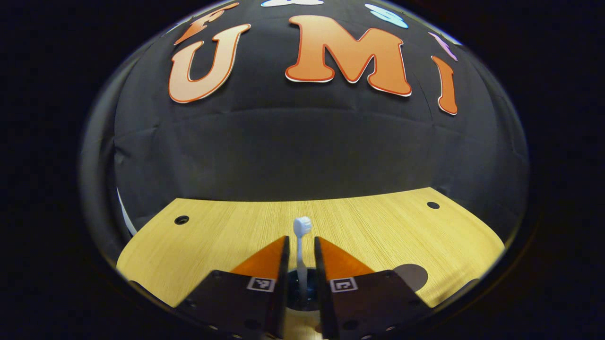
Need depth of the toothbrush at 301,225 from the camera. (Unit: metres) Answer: Maybe 0.146 m.
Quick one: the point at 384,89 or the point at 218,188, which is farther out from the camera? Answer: Farther: the point at 218,188
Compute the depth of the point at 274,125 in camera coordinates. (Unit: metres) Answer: Close to 0.395 m.
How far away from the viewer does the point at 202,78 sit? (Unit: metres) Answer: About 0.295 m from the camera.
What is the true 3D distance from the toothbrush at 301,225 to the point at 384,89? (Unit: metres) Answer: Straight line: 0.472 m.
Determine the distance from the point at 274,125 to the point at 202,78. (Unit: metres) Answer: Best guess: 0.311 m.
